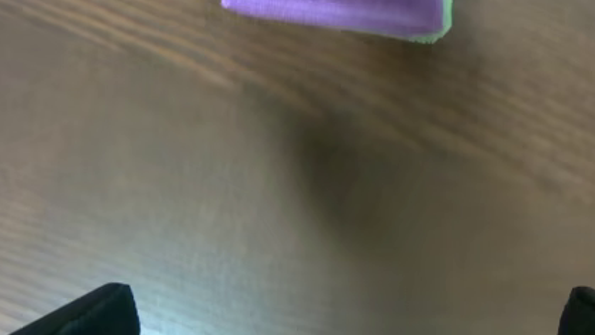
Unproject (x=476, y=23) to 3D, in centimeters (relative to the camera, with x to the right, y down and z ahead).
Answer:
(13.6, -10.9, 33.3)

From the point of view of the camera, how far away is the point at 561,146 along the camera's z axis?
32.3 centimetres

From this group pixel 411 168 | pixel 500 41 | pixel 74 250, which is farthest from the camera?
pixel 500 41

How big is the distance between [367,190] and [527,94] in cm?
14.5

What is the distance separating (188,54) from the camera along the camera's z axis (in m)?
0.311

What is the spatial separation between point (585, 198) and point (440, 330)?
14.5 cm

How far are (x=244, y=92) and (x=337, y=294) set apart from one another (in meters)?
0.144

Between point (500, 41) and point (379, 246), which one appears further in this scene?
point (500, 41)

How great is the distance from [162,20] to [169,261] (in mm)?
157

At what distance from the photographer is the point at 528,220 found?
1.025 feet

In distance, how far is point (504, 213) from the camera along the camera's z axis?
1.023 feet

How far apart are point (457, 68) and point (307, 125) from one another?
12.0cm

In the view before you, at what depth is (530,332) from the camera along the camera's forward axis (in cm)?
30.1

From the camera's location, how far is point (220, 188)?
30.0 centimetres

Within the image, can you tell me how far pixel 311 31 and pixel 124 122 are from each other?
5.41 inches

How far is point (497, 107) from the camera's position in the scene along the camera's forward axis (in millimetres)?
324

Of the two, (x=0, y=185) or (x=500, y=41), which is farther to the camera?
(x=500, y=41)

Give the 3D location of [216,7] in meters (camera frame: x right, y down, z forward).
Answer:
(-0.055, -0.110, 0.318)

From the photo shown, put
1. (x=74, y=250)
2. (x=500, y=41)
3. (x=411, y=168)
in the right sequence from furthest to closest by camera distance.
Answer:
1. (x=500, y=41)
2. (x=411, y=168)
3. (x=74, y=250)

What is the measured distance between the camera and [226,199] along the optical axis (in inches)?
11.76

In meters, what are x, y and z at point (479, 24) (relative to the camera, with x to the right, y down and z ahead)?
(0.138, -0.108, 0.333)

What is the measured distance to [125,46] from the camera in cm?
30.8
